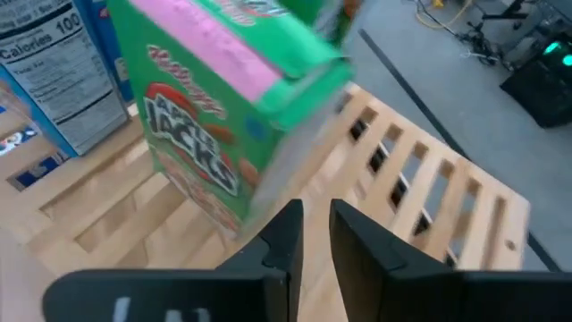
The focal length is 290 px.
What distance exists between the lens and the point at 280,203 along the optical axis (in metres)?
0.191

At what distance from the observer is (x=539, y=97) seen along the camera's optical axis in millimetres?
2083

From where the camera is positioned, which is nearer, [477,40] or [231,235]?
[231,235]

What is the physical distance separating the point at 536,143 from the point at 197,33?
99.69 inches

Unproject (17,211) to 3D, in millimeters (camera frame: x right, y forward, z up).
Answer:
(-141, 148, -25)

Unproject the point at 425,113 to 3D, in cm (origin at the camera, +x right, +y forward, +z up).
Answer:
(90.5, 188.5, 32.4)

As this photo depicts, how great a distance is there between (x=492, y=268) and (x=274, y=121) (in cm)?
21.5

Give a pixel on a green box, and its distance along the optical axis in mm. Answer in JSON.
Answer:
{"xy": [223, 116], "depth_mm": 87}

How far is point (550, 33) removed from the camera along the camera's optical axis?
2.147 m

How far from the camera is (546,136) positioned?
200.5 centimetres

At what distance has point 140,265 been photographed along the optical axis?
158mm

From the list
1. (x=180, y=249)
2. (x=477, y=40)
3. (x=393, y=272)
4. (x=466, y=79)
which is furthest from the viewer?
(x=477, y=40)

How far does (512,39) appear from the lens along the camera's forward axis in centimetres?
239.8

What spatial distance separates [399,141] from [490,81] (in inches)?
101.10

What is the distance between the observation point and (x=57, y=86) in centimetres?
13.1

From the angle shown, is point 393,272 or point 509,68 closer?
point 393,272

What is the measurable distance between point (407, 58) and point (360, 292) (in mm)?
2401

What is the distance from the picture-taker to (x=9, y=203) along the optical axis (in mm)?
149
